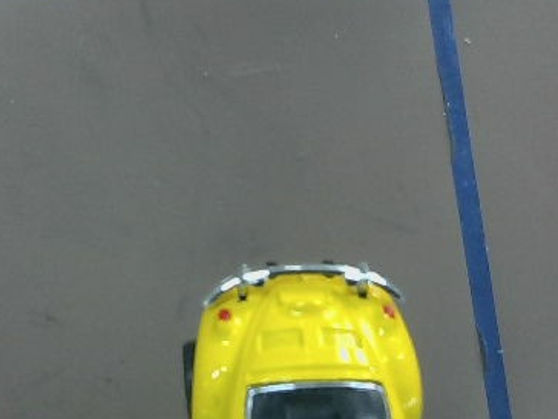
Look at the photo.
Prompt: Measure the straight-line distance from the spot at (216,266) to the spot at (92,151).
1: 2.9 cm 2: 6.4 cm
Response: 2

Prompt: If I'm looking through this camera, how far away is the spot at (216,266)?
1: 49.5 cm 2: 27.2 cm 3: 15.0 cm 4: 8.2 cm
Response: 2

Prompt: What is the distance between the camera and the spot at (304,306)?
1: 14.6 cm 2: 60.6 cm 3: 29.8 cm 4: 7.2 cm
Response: 1

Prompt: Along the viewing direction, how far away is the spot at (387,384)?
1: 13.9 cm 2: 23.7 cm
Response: 1

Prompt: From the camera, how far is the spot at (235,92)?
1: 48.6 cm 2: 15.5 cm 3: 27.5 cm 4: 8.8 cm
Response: 3

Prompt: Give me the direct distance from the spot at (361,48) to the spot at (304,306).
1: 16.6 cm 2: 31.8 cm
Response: 1

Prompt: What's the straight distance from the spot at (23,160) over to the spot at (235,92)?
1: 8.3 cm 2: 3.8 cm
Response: 1

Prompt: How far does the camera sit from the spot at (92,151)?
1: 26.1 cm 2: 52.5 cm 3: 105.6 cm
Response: 1

